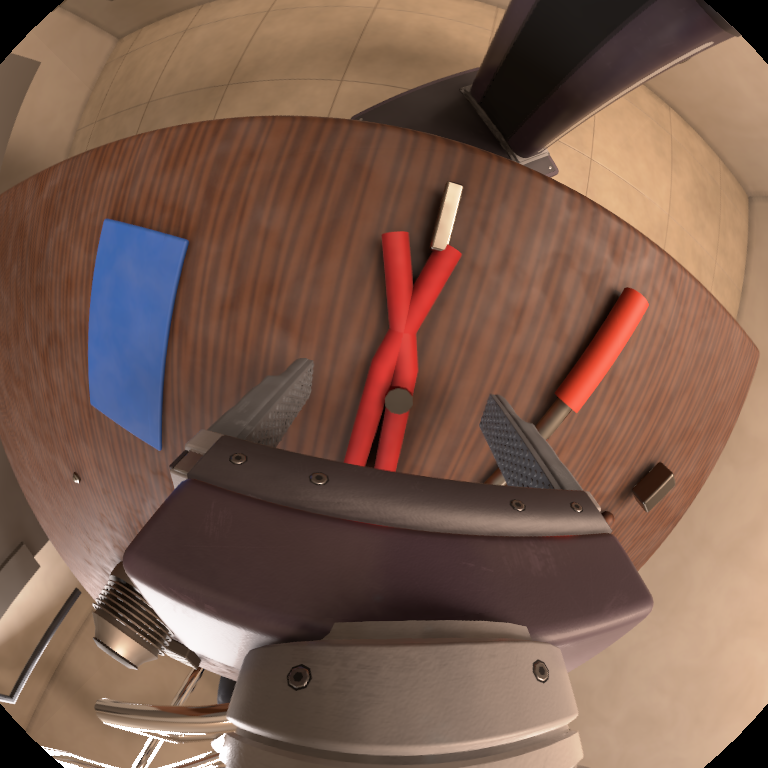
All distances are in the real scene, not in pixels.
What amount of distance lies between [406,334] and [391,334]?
10mm

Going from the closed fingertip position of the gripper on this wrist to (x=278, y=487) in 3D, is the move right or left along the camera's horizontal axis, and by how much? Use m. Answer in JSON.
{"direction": "left", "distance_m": 0.033}

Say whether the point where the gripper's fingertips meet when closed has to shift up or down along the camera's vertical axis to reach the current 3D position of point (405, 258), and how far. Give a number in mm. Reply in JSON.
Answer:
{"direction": "up", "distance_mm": 87}

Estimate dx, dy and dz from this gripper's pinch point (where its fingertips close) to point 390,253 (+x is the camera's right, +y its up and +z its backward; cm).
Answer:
(-0.6, 8.9, 0.6)

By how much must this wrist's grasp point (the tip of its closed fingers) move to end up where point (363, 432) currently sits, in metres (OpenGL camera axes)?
(-0.025, -0.030, -0.038)

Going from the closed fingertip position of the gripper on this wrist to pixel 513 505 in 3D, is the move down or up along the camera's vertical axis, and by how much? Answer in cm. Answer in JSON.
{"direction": "down", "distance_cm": 2.4}

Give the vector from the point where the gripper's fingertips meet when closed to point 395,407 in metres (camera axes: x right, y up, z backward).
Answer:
(-0.002, -0.010, -0.025)

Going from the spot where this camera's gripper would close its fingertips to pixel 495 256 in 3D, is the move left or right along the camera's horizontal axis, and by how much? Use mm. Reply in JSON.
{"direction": "right", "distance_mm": 70}

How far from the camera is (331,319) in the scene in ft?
0.696

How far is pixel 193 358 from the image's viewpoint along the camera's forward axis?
0.226 meters

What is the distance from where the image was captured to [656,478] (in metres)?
0.231

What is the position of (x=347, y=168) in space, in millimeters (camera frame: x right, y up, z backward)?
(-26, 151, -173)

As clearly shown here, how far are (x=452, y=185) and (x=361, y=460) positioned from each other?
211 millimetres

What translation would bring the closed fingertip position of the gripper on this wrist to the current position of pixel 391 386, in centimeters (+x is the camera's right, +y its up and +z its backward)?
(-0.5, 0.5, -2.9)

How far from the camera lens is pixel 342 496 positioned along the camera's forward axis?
0.206 ft

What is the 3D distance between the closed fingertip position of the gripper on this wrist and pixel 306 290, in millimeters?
101

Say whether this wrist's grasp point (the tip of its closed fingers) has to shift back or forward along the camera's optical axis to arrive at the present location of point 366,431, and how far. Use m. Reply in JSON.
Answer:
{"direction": "forward", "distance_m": 0.038}

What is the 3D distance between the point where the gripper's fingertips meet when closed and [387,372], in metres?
0.027

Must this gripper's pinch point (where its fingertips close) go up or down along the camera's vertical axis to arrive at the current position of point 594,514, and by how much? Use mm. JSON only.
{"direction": "down", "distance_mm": 31}
